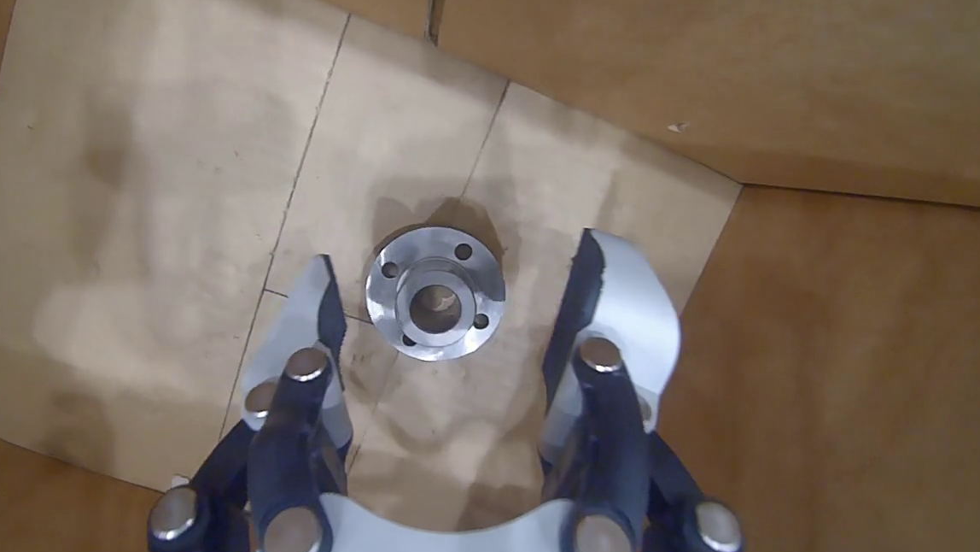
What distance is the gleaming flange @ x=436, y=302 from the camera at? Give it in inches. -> 6.5 in
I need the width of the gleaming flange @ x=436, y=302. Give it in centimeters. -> 5.4 cm
